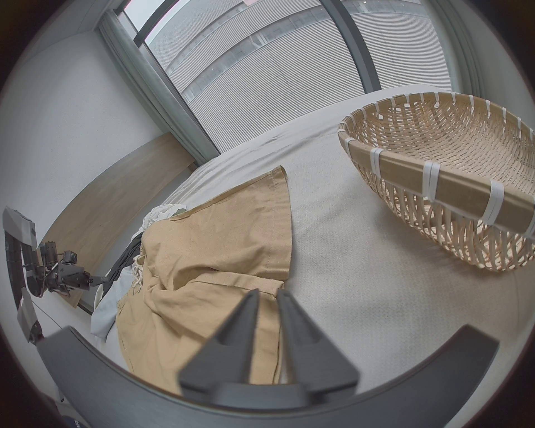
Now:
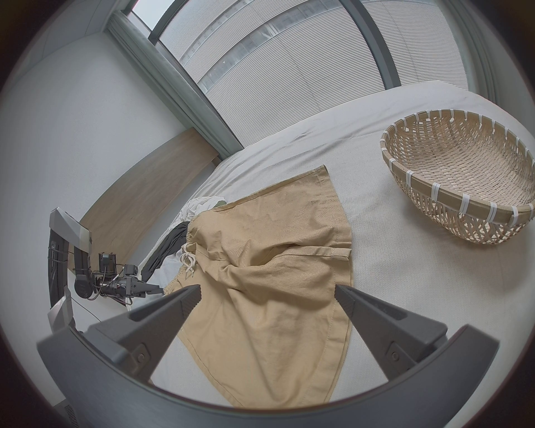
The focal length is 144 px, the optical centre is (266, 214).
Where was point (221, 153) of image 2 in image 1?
[198, 160]
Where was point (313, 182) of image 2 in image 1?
[267, 186]
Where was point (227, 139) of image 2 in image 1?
[203, 145]
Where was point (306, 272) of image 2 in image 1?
[219, 308]
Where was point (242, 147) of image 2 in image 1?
[219, 154]
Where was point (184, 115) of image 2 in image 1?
[161, 119]
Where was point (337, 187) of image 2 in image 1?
[292, 191]
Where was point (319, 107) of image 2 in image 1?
[297, 113]
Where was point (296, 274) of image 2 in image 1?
[206, 310]
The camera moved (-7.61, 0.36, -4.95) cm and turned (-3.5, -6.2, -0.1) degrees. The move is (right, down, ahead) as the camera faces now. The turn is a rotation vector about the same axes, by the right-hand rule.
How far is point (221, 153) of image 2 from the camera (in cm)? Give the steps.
Match in image 1: (198, 160)
Lens distortion: too large to triangulate
Estimated depth ≈ 134.5 cm
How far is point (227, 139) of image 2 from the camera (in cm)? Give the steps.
Match in image 1: (203, 145)
Lens distortion: too large to triangulate
Estimated depth ≈ 122.0 cm
